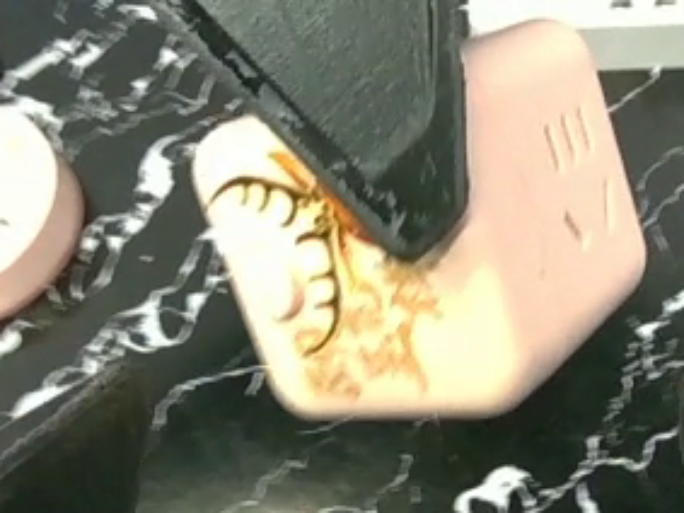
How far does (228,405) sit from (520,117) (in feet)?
0.86

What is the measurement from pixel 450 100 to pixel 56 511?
74mm

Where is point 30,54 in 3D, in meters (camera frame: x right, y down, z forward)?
(-0.158, -0.103, 0.497)

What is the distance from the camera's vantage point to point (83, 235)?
1.436ft

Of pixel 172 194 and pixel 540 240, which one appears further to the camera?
pixel 172 194

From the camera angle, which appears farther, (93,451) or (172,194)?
(172,194)

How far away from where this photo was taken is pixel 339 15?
131mm

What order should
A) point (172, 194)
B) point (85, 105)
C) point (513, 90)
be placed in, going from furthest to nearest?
point (85, 105)
point (172, 194)
point (513, 90)

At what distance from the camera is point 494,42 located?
15.3cm

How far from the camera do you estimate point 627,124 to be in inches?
16.57

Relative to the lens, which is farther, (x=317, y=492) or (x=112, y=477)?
(x=317, y=492)

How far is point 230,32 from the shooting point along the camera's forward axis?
131mm

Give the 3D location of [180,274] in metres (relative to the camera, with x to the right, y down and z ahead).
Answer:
(-0.070, 0.008, 0.420)

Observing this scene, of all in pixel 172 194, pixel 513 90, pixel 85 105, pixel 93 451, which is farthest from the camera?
pixel 85 105

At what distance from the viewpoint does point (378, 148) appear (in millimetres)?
132

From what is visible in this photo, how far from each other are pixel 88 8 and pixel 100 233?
140 mm

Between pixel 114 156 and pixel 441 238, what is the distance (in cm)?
34.6

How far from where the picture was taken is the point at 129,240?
433 millimetres

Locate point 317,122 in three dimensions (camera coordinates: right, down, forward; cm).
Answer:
(-0.3, -1.8, 13.2)

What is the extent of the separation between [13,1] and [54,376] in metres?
0.22

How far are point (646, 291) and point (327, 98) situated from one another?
0.926ft

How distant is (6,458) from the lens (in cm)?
10.7

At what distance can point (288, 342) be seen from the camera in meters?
0.17
